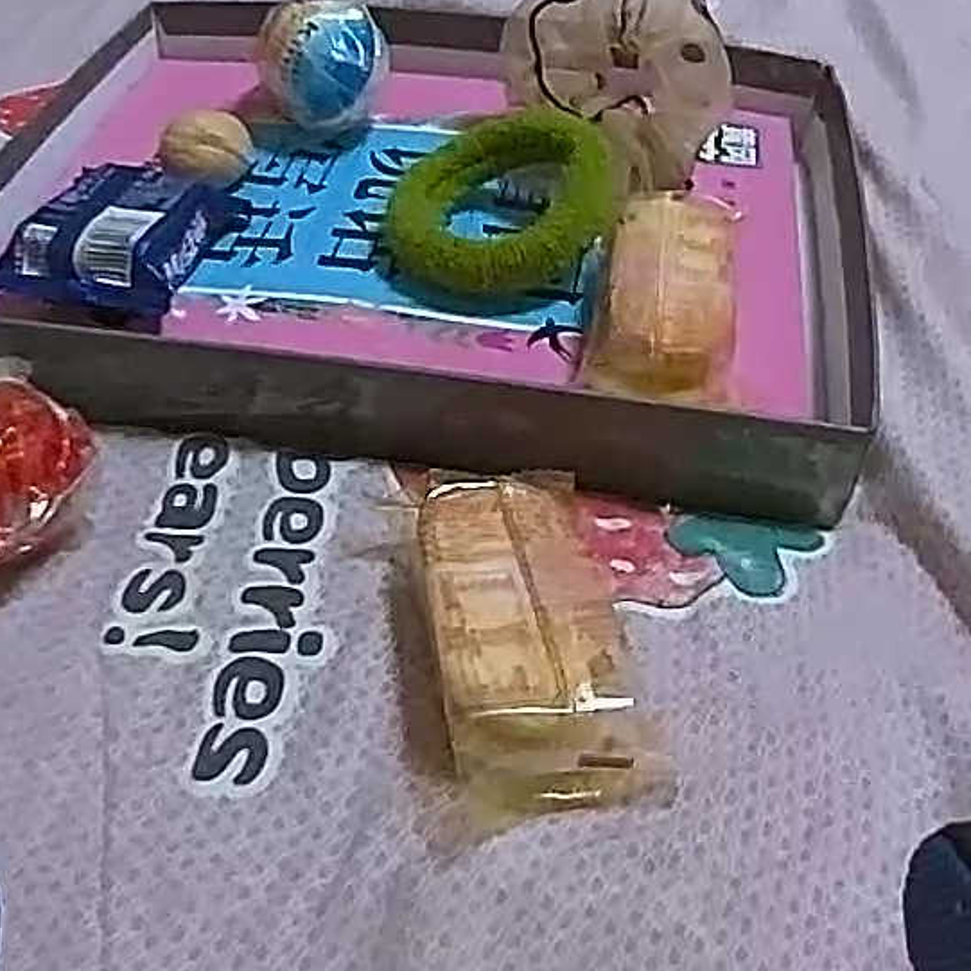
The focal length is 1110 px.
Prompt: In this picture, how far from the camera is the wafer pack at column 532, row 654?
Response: 8.9 in

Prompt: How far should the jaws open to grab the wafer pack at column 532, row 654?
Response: 1.7 in

